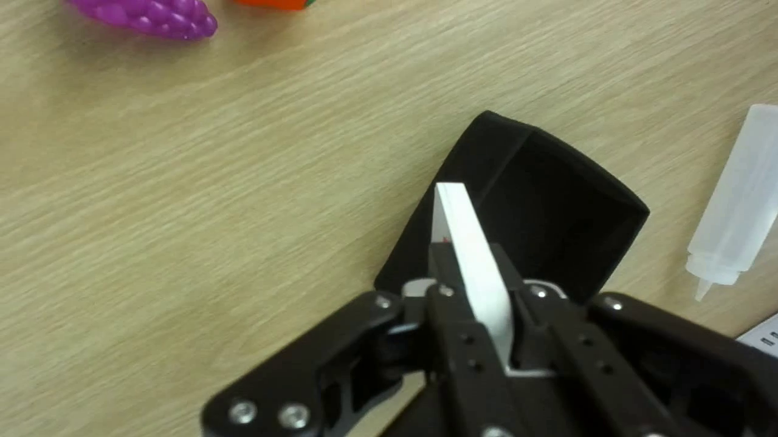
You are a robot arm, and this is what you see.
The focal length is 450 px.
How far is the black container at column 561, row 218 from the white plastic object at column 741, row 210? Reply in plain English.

As the crow flies, the black container at column 561, row 218 to the white plastic object at column 741, row 210 is 176 mm.

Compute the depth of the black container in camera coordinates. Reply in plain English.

The z-distance from the camera to the black container is 382 mm.

